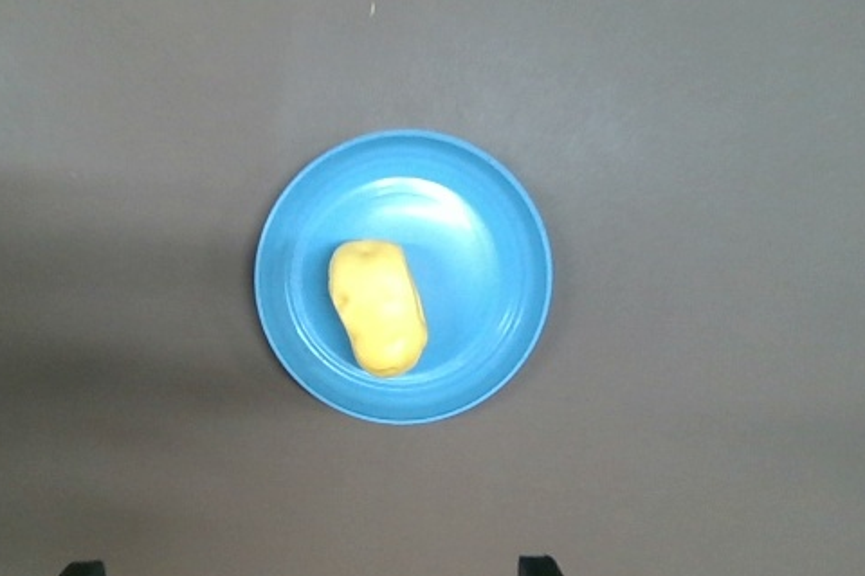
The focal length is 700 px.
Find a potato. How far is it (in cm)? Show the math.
Pixel: (377, 306)
Opposite edges: (354, 241), (403, 372)
Span in the image = √((403 − 354)² + (372 − 241)²) = 140 px
Real span ≈ 8.9 cm
Distance from the camera = focal length × real span ÷ span in the image = 700 × 8.9 ÷ 140 = 44.5 cm
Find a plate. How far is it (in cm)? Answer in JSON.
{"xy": [498, 209], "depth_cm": 45.5}
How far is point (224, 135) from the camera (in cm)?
46.0
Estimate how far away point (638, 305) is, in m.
0.477
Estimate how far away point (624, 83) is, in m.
0.448
